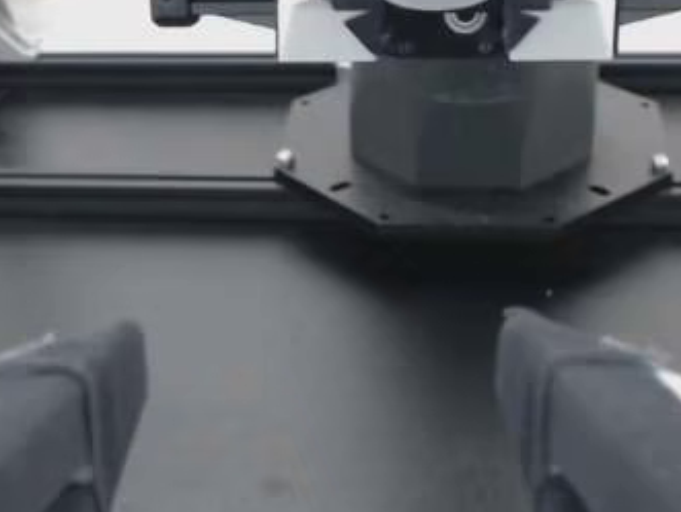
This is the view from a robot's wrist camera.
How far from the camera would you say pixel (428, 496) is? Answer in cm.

Its depth is about 50.0cm.

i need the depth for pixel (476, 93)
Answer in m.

Depth: 0.637m.

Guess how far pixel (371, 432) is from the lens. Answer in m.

Its depth is about 0.537m.

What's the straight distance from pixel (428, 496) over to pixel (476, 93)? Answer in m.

Around 0.220m, point to point.

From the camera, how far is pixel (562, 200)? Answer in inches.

It's roughly 25.5in from the lens.

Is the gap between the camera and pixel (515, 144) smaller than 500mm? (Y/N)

N

